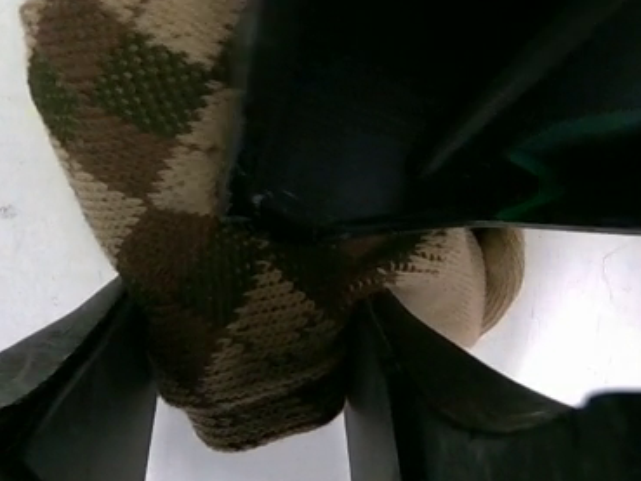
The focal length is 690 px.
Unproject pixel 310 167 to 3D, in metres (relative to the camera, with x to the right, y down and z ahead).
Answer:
(-0.001, -0.009, 0.087)

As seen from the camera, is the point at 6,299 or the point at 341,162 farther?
the point at 6,299

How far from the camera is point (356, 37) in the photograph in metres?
0.064

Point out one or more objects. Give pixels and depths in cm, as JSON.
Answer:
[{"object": "argyle sock", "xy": [141, 105], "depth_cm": 9.6}]

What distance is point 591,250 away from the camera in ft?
0.560

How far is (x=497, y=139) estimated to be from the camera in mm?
77

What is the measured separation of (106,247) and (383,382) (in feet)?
0.169

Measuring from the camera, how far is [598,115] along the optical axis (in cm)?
7.1

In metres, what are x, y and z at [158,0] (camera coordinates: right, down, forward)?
(-0.022, -0.032, 0.089)

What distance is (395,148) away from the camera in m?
0.080

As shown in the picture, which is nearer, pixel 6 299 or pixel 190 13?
pixel 190 13

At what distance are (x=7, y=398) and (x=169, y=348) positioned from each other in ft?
0.134

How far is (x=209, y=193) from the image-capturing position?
10.0 cm

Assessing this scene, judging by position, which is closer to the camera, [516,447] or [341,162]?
[516,447]

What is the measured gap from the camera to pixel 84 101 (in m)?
0.098

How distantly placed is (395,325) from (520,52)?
0.170 feet

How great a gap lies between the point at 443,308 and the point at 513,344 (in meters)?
0.057

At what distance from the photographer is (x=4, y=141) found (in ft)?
0.452
